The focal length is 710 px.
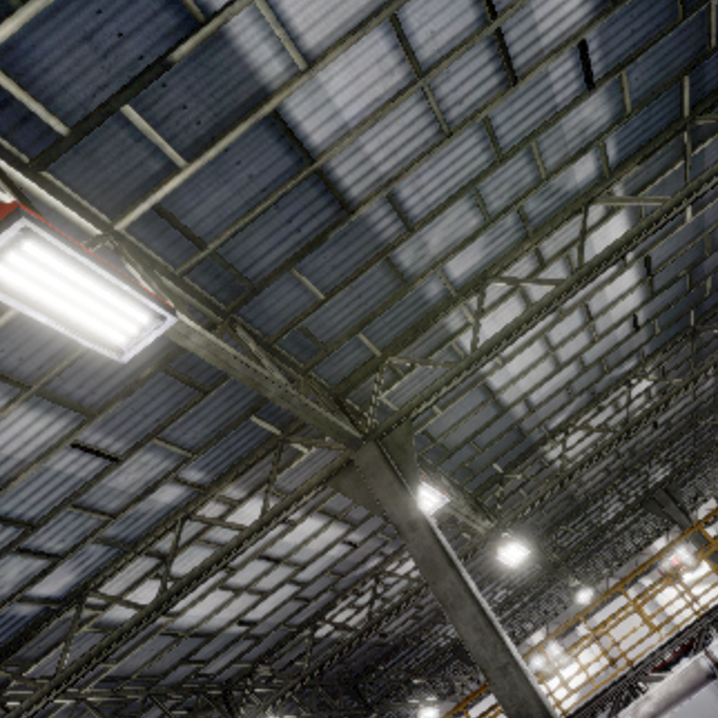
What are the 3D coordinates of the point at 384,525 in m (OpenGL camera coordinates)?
(0.63, -3.58, -15.76)

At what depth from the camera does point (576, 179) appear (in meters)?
9.91

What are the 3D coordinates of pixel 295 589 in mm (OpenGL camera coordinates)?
(-1312, -4989, -15980)

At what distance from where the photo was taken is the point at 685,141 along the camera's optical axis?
10436 mm

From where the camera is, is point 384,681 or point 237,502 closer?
point 237,502

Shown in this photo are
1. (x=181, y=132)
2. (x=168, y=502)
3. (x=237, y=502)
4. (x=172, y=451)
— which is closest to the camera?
(x=181, y=132)

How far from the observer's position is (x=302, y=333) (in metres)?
9.33

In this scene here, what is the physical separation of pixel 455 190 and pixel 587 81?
2079mm

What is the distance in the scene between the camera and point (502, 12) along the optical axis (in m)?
7.08

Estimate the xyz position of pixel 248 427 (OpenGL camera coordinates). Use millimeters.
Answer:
(-1538, -947, -10447)

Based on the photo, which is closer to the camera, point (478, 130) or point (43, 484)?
point (478, 130)

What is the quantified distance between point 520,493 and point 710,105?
468 inches

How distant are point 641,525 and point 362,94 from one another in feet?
96.2

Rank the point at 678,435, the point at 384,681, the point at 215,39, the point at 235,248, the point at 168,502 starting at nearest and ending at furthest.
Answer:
the point at 215,39 < the point at 235,248 < the point at 168,502 < the point at 678,435 < the point at 384,681

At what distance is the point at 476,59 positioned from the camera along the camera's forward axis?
7.42m

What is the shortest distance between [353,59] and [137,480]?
6.34m

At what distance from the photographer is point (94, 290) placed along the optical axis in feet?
17.6

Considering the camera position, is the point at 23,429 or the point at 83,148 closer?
the point at 83,148

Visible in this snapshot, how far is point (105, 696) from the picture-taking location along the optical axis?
1454 cm

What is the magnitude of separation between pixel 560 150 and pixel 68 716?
507 inches

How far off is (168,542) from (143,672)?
16.1 feet

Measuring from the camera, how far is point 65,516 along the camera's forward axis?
9.88m

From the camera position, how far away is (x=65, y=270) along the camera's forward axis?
201 inches
